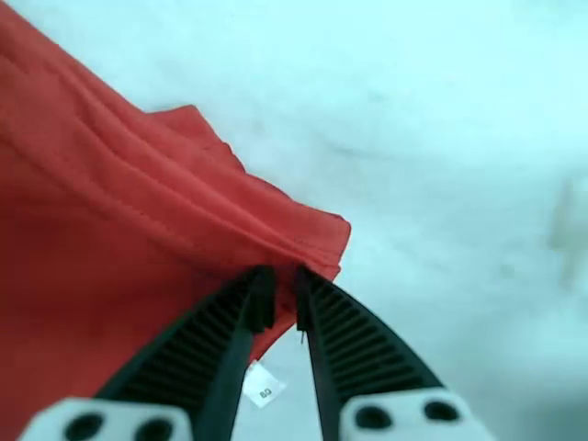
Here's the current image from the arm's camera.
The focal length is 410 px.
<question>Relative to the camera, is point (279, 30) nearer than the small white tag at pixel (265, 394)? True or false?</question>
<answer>true</answer>
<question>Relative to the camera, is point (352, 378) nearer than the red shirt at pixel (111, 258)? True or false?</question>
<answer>true</answer>
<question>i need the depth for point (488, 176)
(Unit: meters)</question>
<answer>0.15 meters, roughly.</answer>
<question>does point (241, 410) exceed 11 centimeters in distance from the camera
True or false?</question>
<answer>true</answer>
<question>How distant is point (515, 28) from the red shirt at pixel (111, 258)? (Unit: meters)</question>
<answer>Looks like 0.15 meters.</answer>
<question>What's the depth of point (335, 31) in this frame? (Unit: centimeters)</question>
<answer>The camera is 14 centimeters from point (335, 31).</answer>
